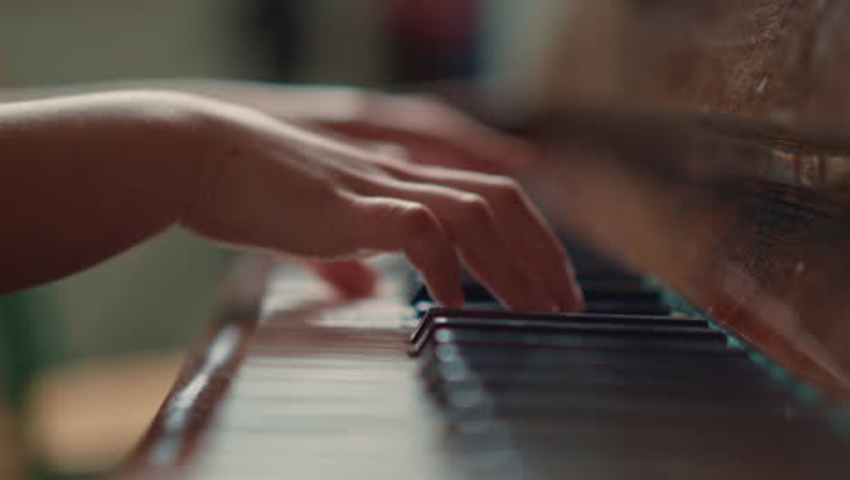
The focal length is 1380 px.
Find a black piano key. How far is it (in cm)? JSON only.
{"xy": [594, 379], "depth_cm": 34.8}
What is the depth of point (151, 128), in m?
0.392
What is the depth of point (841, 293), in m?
0.350
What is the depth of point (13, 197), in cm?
36.9
